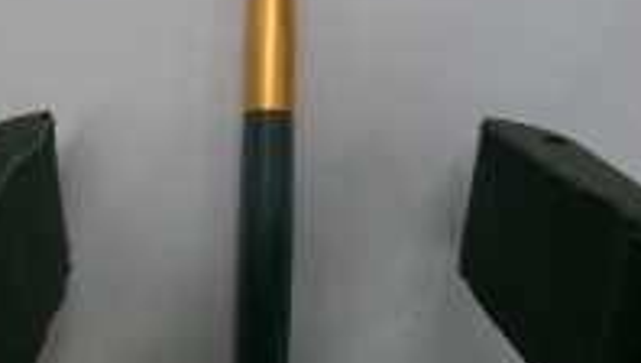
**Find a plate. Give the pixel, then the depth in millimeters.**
I can't find the plate in this picture.

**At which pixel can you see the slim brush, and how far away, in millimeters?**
263,267, 104 mm

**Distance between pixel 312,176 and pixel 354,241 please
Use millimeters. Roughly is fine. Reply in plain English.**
Taking depth into account, pixel 312,176 and pixel 354,241 are 12 mm apart.

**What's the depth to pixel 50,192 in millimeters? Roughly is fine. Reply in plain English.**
Pixel 50,192 lies at roughly 86 mm from the camera.

